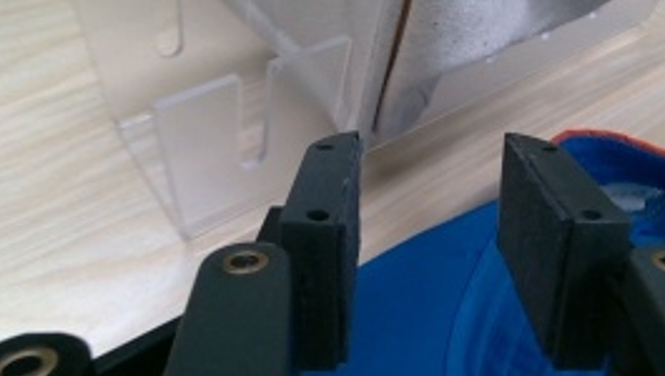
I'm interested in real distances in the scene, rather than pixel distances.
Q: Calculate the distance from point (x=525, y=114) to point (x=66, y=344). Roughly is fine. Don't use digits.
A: Twenty-three centimetres.
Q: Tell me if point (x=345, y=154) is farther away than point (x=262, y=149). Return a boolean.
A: False
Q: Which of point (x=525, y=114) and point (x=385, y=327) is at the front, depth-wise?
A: Point (x=385, y=327).
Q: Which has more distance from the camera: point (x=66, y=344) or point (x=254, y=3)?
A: Point (x=254, y=3).
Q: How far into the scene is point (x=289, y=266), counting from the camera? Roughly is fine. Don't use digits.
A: Eight centimetres.
